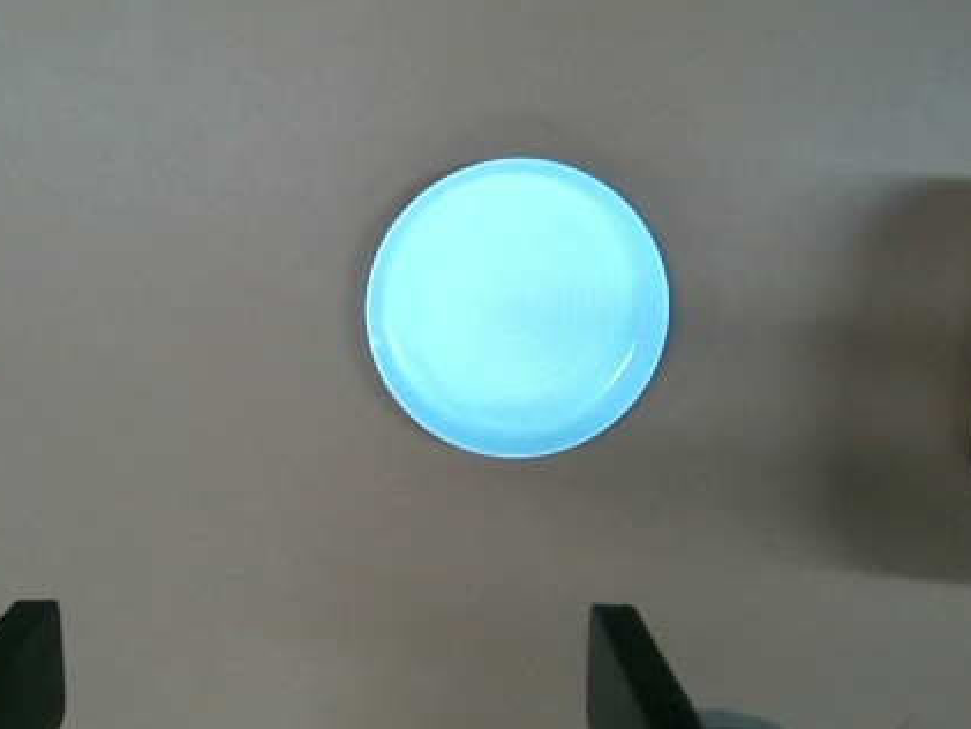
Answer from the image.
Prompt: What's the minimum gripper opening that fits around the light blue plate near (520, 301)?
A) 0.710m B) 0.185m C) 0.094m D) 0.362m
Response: B

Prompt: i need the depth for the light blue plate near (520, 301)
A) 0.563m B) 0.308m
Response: A

